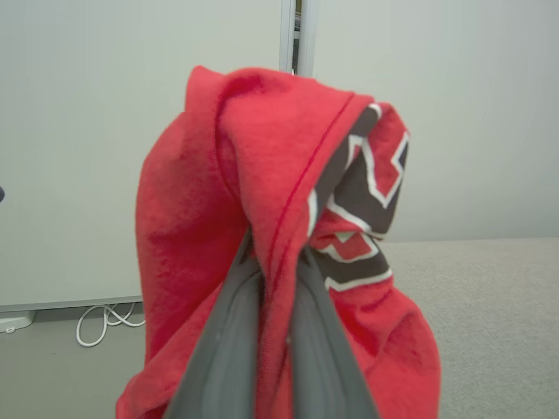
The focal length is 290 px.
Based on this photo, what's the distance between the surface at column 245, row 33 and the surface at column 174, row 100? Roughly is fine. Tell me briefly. Somewhere around 21 centimeters.
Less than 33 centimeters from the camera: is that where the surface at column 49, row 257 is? no
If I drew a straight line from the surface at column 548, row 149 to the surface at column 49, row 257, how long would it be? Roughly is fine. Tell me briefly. 148 centimeters or so.
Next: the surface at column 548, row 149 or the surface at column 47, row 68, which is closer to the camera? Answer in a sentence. The nearer one is the surface at column 47, row 68.
